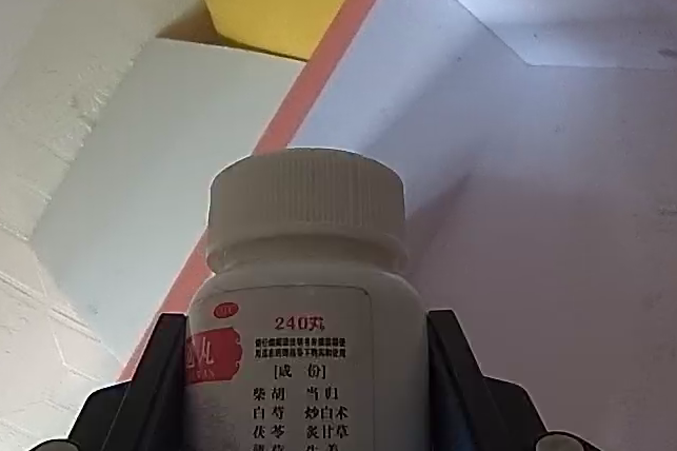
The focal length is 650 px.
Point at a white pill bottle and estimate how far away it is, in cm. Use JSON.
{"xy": [306, 448], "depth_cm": 8.5}
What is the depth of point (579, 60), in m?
0.34
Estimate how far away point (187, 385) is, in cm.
9.8
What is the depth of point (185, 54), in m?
0.71
